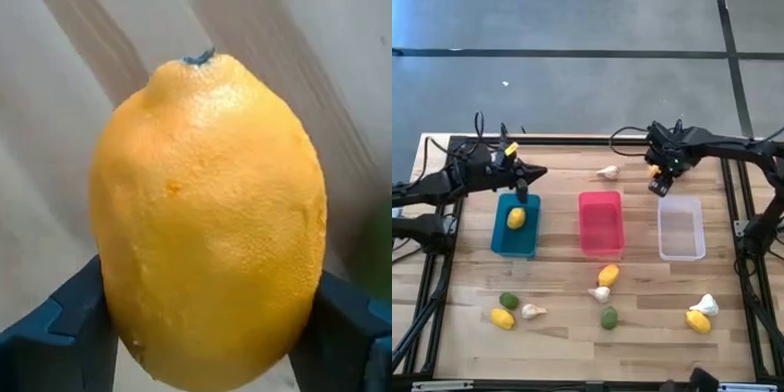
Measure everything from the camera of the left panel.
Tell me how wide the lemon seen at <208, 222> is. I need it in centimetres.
about 4.9 centimetres
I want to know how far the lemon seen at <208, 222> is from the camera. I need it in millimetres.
about 66 millimetres
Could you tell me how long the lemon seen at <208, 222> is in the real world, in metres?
about 0.068 metres
